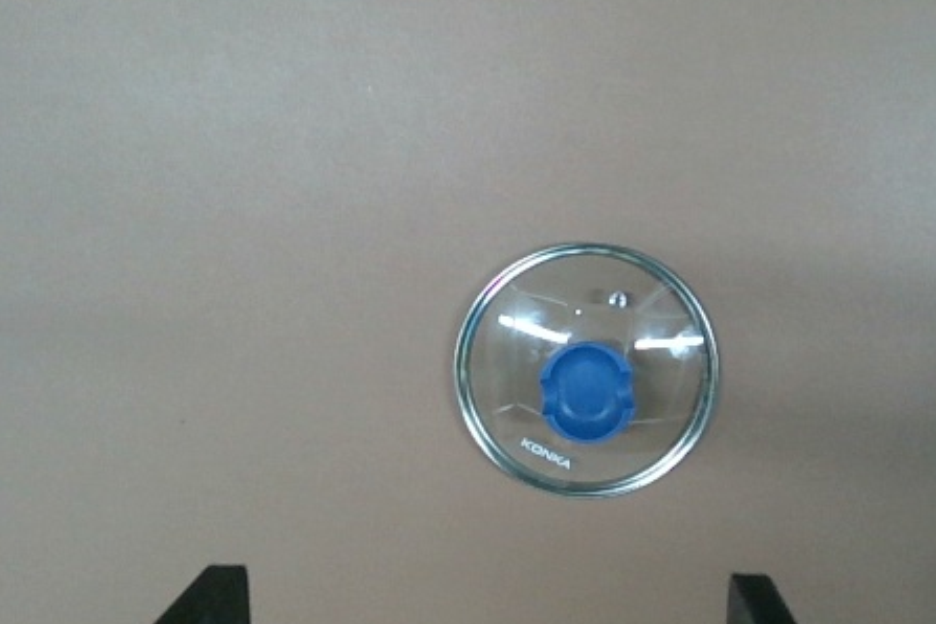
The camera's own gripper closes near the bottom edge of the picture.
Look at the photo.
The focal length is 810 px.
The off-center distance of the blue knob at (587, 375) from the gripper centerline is 4 cm right.
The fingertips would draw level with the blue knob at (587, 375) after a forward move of 32 cm.
